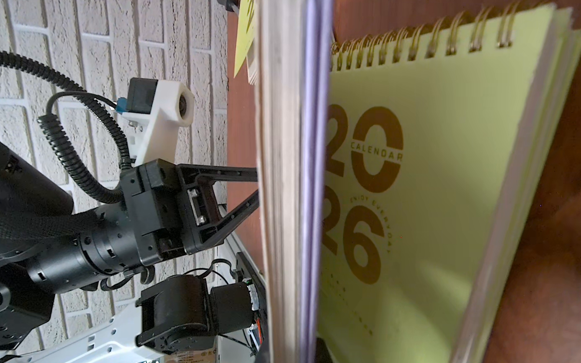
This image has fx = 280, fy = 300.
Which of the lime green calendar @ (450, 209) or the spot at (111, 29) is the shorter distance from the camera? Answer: the lime green calendar @ (450, 209)
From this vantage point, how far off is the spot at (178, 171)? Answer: 23.9 centimetres
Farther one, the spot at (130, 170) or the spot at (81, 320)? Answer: the spot at (81, 320)
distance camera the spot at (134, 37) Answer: 55.8 centimetres
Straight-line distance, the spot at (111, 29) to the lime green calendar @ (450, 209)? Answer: 65.0 centimetres
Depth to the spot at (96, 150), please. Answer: 57.1 centimetres
